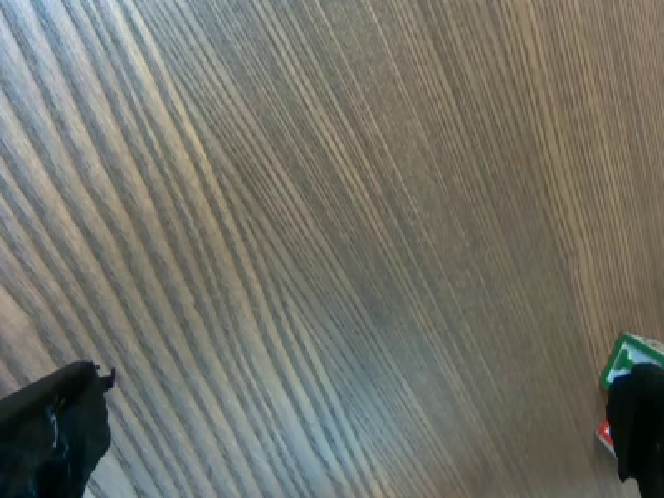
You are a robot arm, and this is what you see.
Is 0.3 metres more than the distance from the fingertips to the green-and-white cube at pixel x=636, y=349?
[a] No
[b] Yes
b

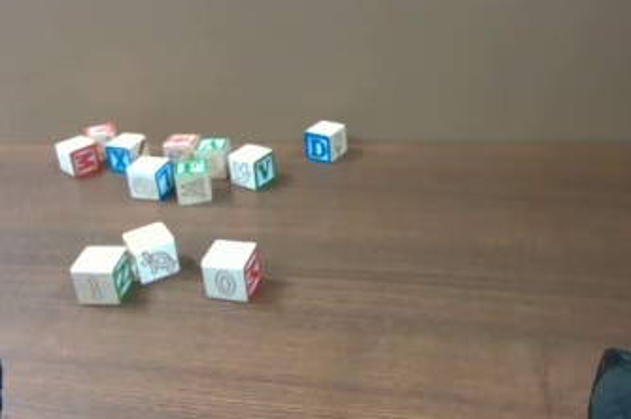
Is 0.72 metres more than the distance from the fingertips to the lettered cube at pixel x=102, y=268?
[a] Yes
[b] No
a

